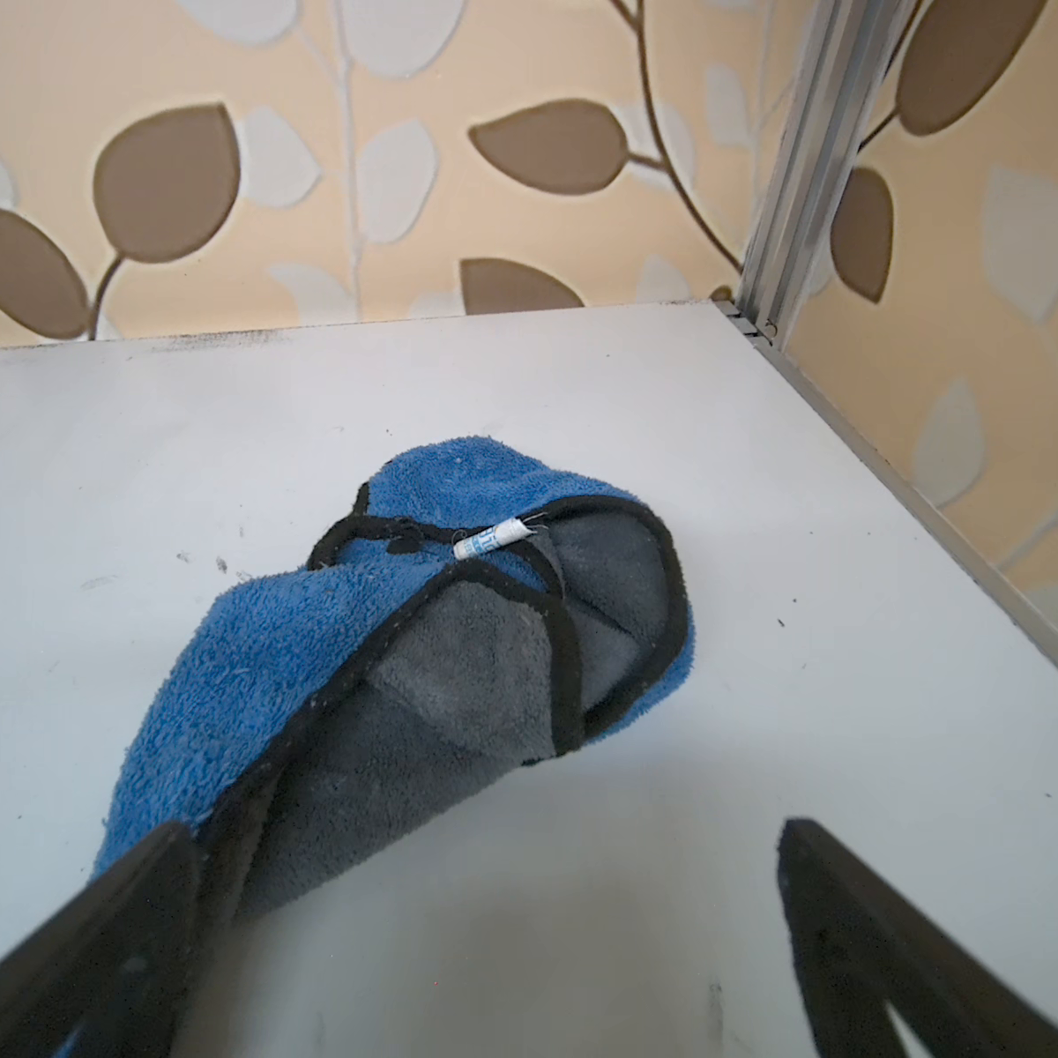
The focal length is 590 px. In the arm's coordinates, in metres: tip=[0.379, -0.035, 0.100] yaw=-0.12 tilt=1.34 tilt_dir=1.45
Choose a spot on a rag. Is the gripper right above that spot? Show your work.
Rag: pixel (353, 643)
Spot straight below the gripper: (487, 1017)
Error right in the image ≈ -0.040 m
Error up in the image ≈ 0.075 m
Image right, in the arm's axes = (cos(yaw), sin(yaw)) = (cos(-0.12), sin(-0.12)) = (0.993, -0.120)
Image up, in the arm's axes = (-sin(yaw), cos(yaw)) = (0.120, 0.993)
Move = error right * image right + error up * image up = -0.040 * (0.993, -0.120) + 0.075 * (0.120, 0.993) = (-0.031, 0.079) m
Target = tip + move = (0.379, -0.035) + (-0.031, 0.079) = (0.348, 0.044) m
Length of the move = sqrt((-0.031)^2 + 0.079^2) = 0.085 m
Lined up (within 0.02 m)? 0.085 >= 0.02, so no
